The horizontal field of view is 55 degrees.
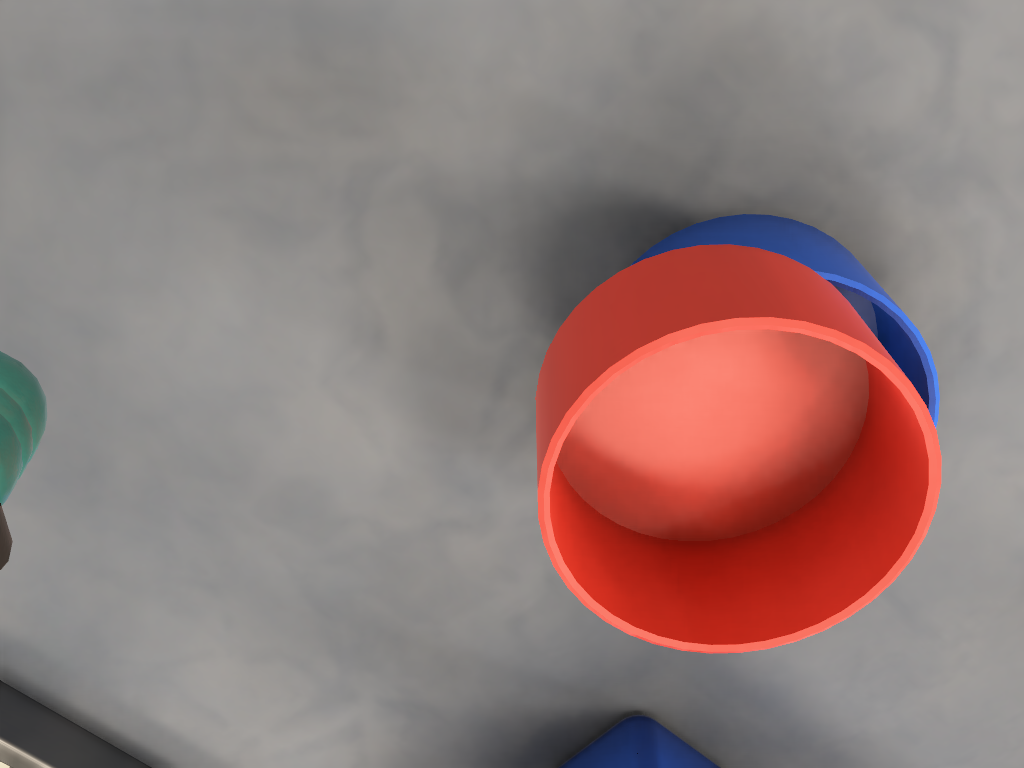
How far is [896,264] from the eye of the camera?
0.321 meters

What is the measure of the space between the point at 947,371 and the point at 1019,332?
2.6 cm

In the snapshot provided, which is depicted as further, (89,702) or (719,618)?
(89,702)

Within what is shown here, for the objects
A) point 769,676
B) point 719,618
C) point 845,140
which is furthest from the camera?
point 769,676

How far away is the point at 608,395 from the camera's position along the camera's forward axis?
0.285 metres

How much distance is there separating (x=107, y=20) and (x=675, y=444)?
0.689ft

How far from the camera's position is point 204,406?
0.348m

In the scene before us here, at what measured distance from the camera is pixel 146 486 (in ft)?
1.195

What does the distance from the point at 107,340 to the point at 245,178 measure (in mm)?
79

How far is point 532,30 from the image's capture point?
28.9cm

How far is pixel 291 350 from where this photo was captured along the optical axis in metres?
0.338

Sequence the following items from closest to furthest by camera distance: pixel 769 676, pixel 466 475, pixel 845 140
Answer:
pixel 845 140 < pixel 466 475 < pixel 769 676

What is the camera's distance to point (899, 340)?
0.303m

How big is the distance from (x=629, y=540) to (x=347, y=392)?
11.4 centimetres

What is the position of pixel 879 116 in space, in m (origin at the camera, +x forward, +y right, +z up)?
(0.300, 0.112, 0.082)

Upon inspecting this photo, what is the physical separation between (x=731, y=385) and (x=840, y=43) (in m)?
0.107

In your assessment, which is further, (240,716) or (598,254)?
(240,716)

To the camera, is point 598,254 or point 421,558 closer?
point 598,254

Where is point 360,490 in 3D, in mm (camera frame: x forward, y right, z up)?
(364, -56, -40)

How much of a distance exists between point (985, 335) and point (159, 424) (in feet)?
0.951

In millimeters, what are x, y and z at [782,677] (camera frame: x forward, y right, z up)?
(404, 112, -121)

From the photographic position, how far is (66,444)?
0.356m

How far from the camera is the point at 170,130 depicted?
30.4cm
